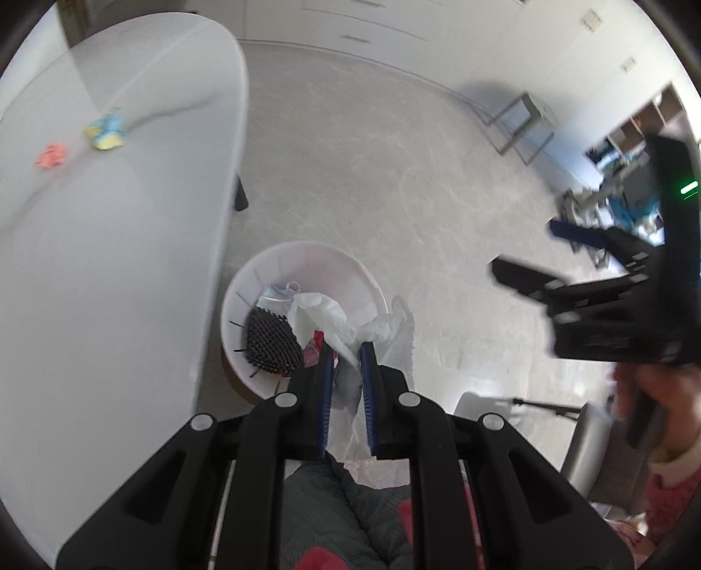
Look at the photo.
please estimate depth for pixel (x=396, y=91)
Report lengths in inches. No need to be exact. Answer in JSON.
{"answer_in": 52}
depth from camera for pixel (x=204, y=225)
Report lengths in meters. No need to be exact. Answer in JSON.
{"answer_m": 0.16}
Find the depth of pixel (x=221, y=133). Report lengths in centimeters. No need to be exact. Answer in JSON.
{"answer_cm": 17}
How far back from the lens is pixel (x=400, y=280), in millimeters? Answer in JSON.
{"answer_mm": 1007}
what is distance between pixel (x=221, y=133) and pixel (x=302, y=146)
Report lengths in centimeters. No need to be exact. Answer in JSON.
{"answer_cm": 102}
